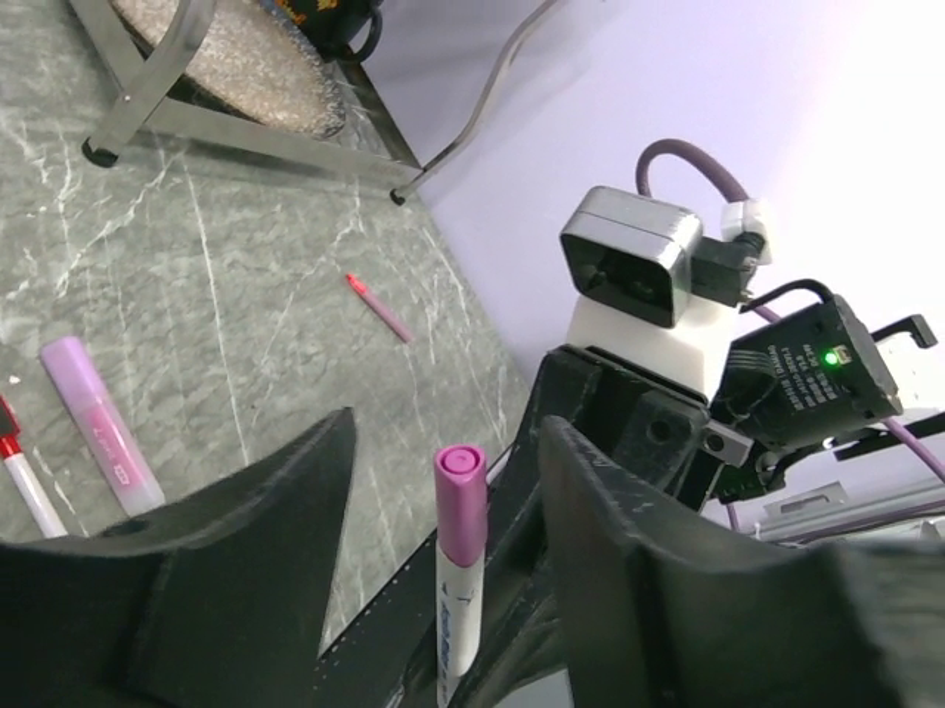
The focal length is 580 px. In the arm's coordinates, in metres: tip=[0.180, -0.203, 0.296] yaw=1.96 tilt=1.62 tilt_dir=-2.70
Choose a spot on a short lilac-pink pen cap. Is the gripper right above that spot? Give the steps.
Short lilac-pink pen cap: pixel (461, 463)
Where the gripper would land: (20, 646)
Error right in the image: about -0.004 m
Error up in the image: about -0.019 m, ignoring height (the point only appears above the landing spot because of the viewpoint)
Image right, in the arm's axes = (cos(yaw), sin(yaw)) = (cos(1.96), sin(1.96)) = (-0.379, 0.925)
Image up, in the arm's axes = (-sin(yaw), cos(yaw)) = (-0.925, -0.379)
Move = error right * image right + error up * image up = -0.004 * (-0.379, 0.925) + (-0.019) * (-0.925, -0.379) = (0.019, 0.004) m
Target = tip + move = (0.180, -0.203) + (0.019, 0.004) = (0.199, -0.199) m
Length of the move = sqrt(0.019^2 + 0.004^2) = 0.019 m
Lined up (within 0.02 m)? 0.019 < 0.02, so yes
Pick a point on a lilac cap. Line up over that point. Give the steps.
Lilac cap: pixel (67, 362)
Where the gripper would land: (20, 646)
Error right in the image: about -0.055 m, ignoring height (the point only appears right of the landing spot because of the viewpoint)
Error up in the image: about 0.140 m
Image right, in the arm's axes = (cos(yaw), sin(yaw)) = (cos(1.96), sin(1.96)) = (-0.379, 0.925)
Image up, in the arm's axes = (-sin(yaw), cos(yaw)) = (-0.925, -0.379)
Move = error right * image right + error up * image up = -0.055 * (-0.379, 0.925) + 0.140 * (-0.925, -0.379) = (-0.109, -0.104) m
Target = tip + move = (0.180, -0.203) + (-0.109, -0.104) = (0.071, -0.307) m
Length of the move = sqrt((-0.109)^2 + (-0.104)^2) = 0.151 m
Lined up before the move (within 0.02 m)? 0.151 >= 0.02, so no
